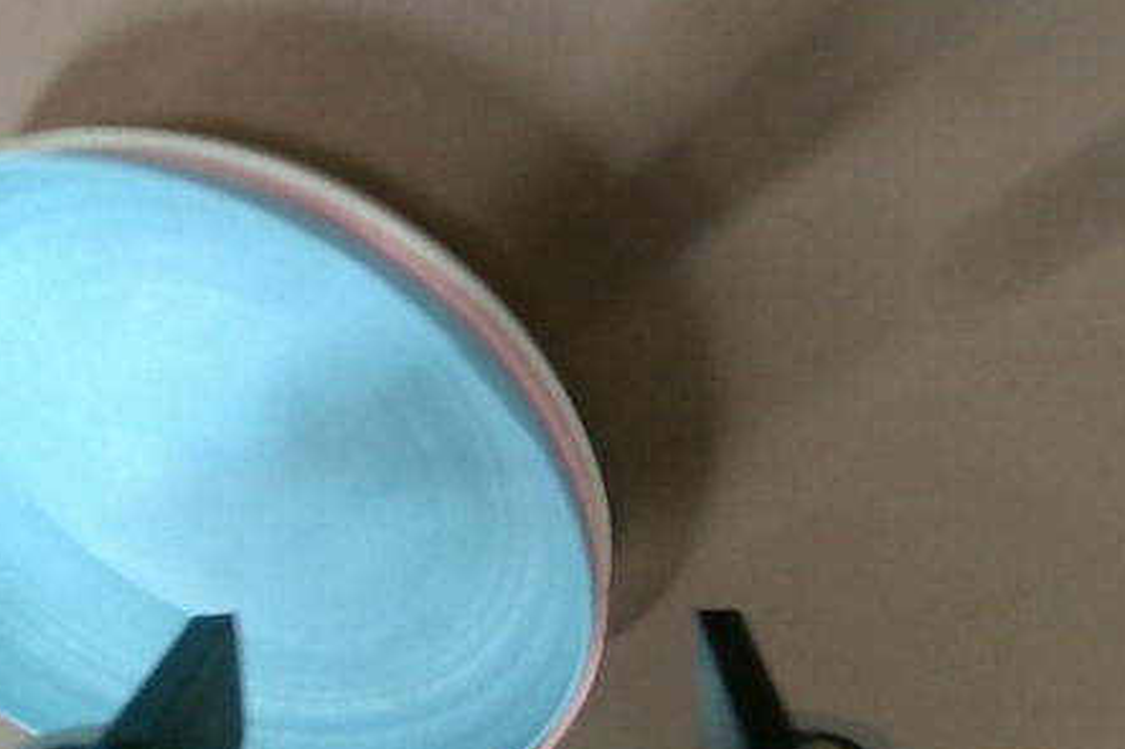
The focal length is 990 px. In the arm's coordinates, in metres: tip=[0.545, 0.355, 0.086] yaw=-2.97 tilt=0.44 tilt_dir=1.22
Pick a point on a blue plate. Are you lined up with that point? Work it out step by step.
Blue plate: pixel (171, 483)
Where the gripper would land: (535, 455)
Offset right in the picture ≈ -0.094 m
Offset up in the picture ≈ -0.029 m
Picture right, in the arm's axes = (cos(yaw), sin(yaw)) = (cos(-2.97), sin(-2.97)) = (-0.985, -0.171)
Picture up, in the arm's axes = (-sin(yaw), cos(yaw)) = (0.171, -0.985)
Move = offset right × picture right + offset up × picture up = -0.094 × (-0.985, -0.171) + (-0.029) × (0.171, -0.985) = (0.088, 0.045) m
Goal = tip + move = (0.545, 0.355) + (0.088, 0.045) = (0.633, 0.400) m
Distance to move = √(0.088² + 0.045²) = 0.099 m
Lined up (within 0.02 m)? 0.099 ≥ 0.02, so no
